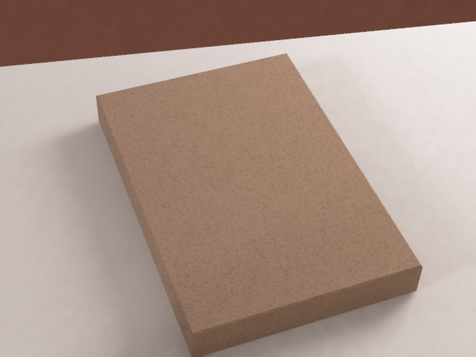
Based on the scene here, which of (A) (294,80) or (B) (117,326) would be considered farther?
(A) (294,80)

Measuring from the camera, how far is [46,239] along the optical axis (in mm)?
465

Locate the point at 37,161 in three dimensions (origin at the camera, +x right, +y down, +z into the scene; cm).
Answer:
(-10.8, -0.9, 50.2)

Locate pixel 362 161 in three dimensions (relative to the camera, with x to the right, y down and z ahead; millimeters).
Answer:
(68, -9, 507)

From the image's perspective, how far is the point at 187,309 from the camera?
41.3 cm

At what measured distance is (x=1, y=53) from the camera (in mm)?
2498

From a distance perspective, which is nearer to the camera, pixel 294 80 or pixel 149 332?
pixel 149 332

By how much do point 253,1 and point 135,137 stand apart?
2248 mm

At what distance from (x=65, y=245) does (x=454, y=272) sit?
0.192 m

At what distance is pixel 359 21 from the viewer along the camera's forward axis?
2625 mm

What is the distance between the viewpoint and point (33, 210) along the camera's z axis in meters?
0.478

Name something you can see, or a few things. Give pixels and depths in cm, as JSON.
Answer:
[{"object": "box", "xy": [251, 204], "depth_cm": 45.7}]

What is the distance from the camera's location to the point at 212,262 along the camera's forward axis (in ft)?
1.417

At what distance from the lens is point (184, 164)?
47.5cm

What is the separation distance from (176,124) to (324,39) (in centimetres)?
13.3

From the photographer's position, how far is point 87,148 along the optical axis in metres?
0.510

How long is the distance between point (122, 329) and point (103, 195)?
0.084 m

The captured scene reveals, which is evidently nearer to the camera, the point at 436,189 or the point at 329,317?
the point at 329,317
